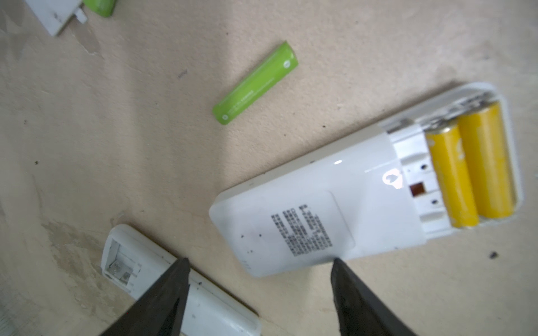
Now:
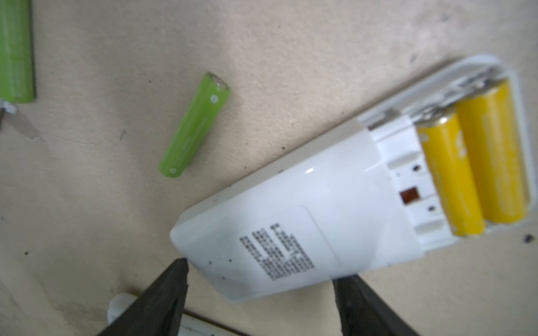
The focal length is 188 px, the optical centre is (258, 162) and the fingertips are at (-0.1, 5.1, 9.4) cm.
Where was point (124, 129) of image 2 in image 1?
[186, 69]
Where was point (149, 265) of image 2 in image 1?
[160, 204]
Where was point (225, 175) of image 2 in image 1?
[264, 137]
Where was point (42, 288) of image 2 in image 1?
[38, 202]
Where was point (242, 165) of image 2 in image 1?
[283, 132]
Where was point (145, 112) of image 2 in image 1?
[212, 59]
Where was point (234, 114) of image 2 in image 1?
[292, 85]
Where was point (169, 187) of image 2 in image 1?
[208, 134]
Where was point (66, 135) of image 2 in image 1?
[126, 59]
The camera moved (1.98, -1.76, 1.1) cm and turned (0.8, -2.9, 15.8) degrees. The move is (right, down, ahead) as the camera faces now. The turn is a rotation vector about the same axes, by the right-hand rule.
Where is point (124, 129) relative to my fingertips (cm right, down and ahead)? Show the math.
Same point in image 1: (186, 69)
Lens distortion: small
Without the rotation = (186, 69) rotated by (-0.8, 2.9, -15.8) degrees = (176, 95)
Disparity in x = 176 - 124 = 52 px
Pixels from centre = 176 - 258 = -82 px
Depth = (focal length * move right - pixels from centre * move ahead) / disparity = (188 * 1.98 - (-82) * 1.1) / 52 = (372.24 - (-90.2)) / 52 = 462.44 / 52 = 8.9 cm
Right of the camera ≈ -6.3 cm
Down from the camera ≈ -1.4 cm
Offset = (right, down, depth) - fingertips = (-6.3, -1.4, 8.9) - (-0.1, 5.1, 9.4) = (-6.2, -6.5, -0.5) cm
Would closing now pinch that exact spot? no
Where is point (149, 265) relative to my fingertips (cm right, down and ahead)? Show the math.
Same point in image 1: (160, 204)
Lens distortion: small
Without the rotation = (160, 204) rotated by (-0.8, 2.9, -15.8) degrees = (186, 229)
Disparity in x = 186 - 149 = 37 px
Pixels from centre = 186 - 258 = -72 px
Depth = (focal length * move right - pixels from centre * move ahead) / disparity = (188 * 1.98 - (-72) * 1.1) / 37 = (372.24 - (-79.2)) / 37 = 451.44 / 37 = 12.2 cm
Right of the camera ≈ -7.1 cm
Down from the camera ≈ 6.3 cm
Offset = (right, down, depth) - fingertips = (-7.1, 6.3, 12.2) - (-0.1, 5.1, 9.4) = (-7.0, 1.2, 2.8) cm
Would closing now pinch that exact spot? no
